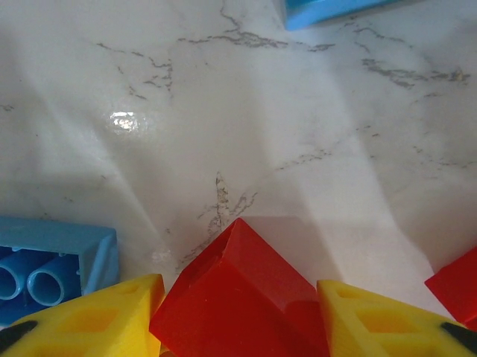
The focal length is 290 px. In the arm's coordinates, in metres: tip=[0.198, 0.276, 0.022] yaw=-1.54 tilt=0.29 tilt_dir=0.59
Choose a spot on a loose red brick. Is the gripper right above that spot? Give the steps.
Loose red brick: at (238, 268)
Where the gripper would land: (240, 293)
Gap right in the picture ≈ 0.003 m
Gap up in the picture ≈ 0.018 m
Picture right, in the arm's axes = (cos(yaw), sin(yaw)) = (cos(-1.54), sin(-1.54)) = (0.031, -1.000)
Picture up, in the arm's axes = (-sin(yaw), cos(yaw)) = (1.000, 0.031)
Move = gap right × picture right + gap up × picture up = 0.003 × (0.031, -1.000) + 0.018 × (1.000, 0.031) = (0.018, -0.002) m
New position = tip + move = (0.198, 0.276) + (0.018, -0.002) = (0.216, 0.274) m
Length of the move = √(0.018² + (-0.002)²) = 0.018 m
Lined up (within 0.02 m)? 0.018 < 0.02, so yes
